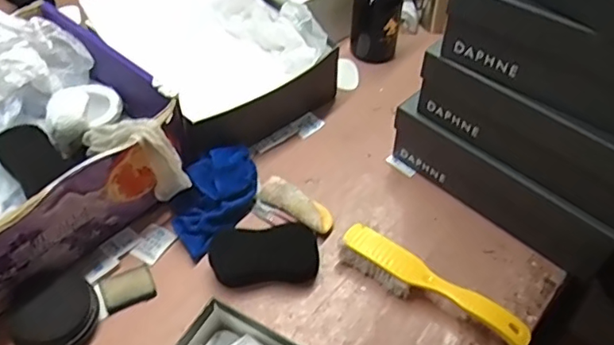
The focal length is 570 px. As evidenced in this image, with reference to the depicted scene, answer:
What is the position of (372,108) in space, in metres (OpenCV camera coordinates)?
(0.100, -0.098, 0.866)

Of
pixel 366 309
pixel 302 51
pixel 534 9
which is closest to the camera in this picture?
pixel 534 9

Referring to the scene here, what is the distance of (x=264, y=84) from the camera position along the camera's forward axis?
0.85 m

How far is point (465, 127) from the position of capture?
2.212 feet

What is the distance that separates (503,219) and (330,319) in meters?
0.25

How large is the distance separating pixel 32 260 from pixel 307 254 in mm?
308

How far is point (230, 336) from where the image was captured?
0.58 metres

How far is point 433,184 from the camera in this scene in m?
0.76

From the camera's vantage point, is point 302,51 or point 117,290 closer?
point 117,290

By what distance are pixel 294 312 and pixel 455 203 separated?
256 millimetres

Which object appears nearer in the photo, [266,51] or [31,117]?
[31,117]

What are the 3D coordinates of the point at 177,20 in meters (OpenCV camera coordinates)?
(-0.203, -0.238, 0.884)

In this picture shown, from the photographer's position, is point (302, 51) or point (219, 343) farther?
point (302, 51)

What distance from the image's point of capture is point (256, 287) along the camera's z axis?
66.1 cm

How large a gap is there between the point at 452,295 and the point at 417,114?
230mm

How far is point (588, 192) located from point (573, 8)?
18.8cm

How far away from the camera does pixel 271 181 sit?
0.74 metres

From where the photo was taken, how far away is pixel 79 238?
658 mm

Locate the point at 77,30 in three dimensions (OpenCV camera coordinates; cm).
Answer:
(-30.7, -18.9, 75.3)

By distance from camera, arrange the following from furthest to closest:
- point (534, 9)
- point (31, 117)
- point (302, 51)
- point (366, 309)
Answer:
point (302, 51)
point (31, 117)
point (366, 309)
point (534, 9)

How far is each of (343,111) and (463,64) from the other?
0.27 metres

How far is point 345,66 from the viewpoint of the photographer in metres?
0.91

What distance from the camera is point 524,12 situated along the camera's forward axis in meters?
0.55
